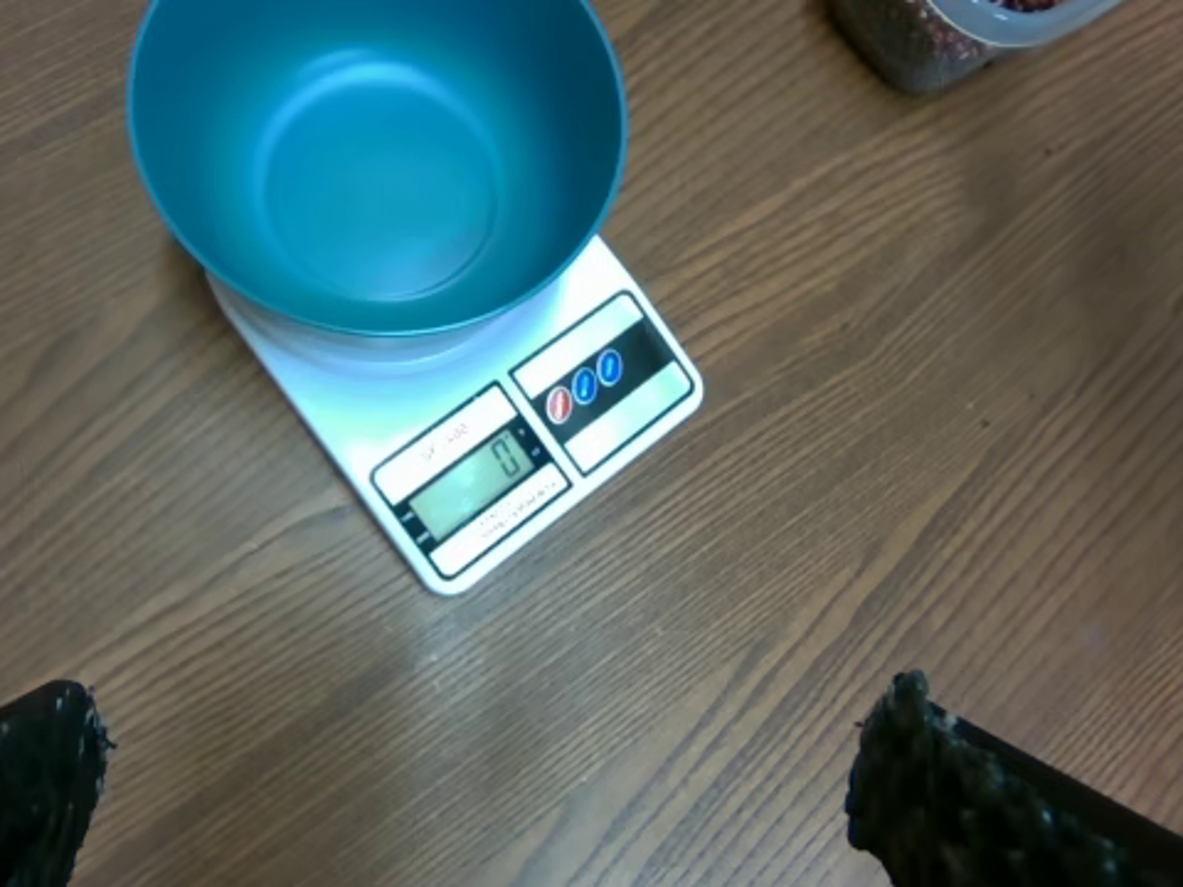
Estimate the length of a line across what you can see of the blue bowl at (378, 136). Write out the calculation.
Real size ≈ 15.8 cm
Opposite edges: (141, 167), (622, 167)
Apparent size = 622 - 141 = 481 px
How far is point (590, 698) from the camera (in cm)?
33.7
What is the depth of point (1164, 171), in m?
0.44
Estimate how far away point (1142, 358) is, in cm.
40.9
